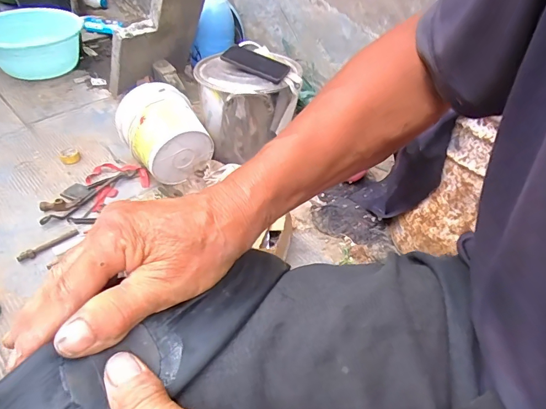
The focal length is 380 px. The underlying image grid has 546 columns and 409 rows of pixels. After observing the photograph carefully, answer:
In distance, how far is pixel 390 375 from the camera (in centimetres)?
25.7

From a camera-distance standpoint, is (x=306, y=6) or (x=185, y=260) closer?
(x=185, y=260)

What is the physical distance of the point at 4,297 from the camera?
726 millimetres

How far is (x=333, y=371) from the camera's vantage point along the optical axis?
0.241 m

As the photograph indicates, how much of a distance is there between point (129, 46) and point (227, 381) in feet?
3.732

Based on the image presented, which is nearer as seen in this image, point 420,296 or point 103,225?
point 103,225

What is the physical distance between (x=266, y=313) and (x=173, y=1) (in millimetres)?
1117

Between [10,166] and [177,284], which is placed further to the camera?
[10,166]

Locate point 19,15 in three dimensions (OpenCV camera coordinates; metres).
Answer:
(-0.801, -0.596, 1.176)

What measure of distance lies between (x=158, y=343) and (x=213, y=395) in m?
0.040

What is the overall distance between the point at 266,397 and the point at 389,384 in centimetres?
9.0

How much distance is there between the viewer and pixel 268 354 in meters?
0.223

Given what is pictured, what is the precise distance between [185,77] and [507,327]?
1.407m

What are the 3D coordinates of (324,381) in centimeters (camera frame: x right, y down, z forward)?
(3.1, 10.8, 23.9)

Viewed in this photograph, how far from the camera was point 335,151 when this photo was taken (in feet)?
0.906

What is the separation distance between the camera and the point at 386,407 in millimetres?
261

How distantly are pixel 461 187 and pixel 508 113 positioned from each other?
1.636 ft

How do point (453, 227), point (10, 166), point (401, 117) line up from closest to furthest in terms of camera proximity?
point (401, 117)
point (453, 227)
point (10, 166)

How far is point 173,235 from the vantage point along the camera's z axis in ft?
0.687

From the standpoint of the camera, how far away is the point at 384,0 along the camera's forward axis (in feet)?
3.319

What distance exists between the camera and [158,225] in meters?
0.210

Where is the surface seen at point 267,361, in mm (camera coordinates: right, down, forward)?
(-3, 89, 222)

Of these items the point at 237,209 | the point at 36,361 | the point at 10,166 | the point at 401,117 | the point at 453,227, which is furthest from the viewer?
the point at 10,166
